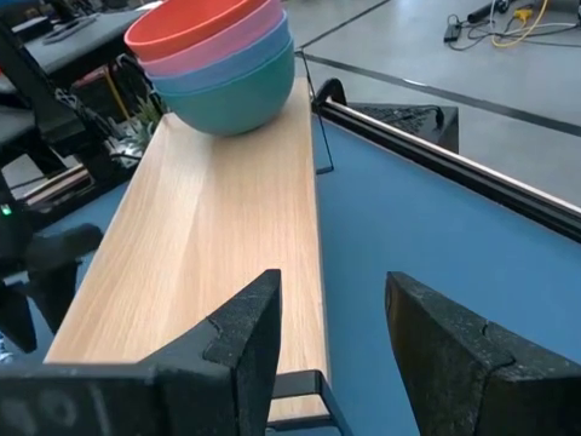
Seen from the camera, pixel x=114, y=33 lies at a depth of 1.158 m.
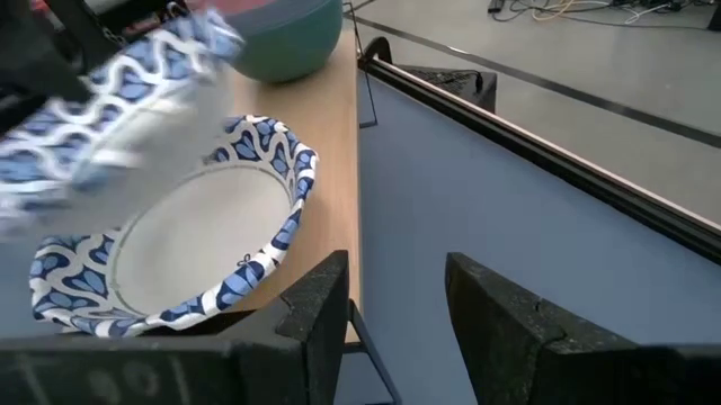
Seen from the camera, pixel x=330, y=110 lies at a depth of 0.331 m.
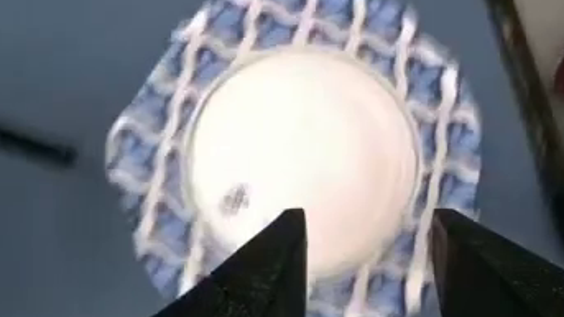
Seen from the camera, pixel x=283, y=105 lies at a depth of 0.273 m.
